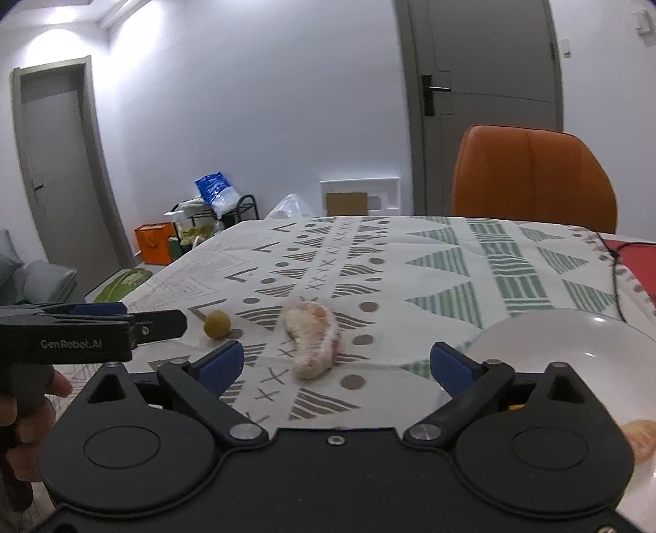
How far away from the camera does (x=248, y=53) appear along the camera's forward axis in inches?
56.76

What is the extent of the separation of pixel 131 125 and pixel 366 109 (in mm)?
1907

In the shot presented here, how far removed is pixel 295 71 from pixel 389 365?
68.30 inches

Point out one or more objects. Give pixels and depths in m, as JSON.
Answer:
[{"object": "small fruit", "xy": [216, 324], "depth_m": 0.270}, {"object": "white plate", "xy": [574, 349], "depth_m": 0.171}, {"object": "segment", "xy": [314, 342], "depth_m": 0.238}]

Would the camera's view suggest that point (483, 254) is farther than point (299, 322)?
Yes

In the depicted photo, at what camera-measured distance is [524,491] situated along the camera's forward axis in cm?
3.4

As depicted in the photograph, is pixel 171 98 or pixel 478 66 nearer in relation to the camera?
pixel 478 66

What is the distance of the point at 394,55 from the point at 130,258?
2.527m

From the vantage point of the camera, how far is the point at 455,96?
4.275 feet

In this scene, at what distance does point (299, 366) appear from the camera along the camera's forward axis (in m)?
0.221

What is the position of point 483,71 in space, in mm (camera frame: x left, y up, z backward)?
(-752, 1018, -1188)

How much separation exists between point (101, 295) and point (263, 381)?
7.996 ft

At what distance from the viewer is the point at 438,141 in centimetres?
144.7

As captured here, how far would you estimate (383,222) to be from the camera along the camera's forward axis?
49.1cm

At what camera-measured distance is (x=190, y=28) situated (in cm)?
139.6

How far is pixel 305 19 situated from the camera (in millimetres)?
1275

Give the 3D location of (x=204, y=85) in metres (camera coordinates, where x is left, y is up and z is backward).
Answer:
(0.865, 1.213, -1.598)

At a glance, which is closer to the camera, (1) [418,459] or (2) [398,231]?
(1) [418,459]
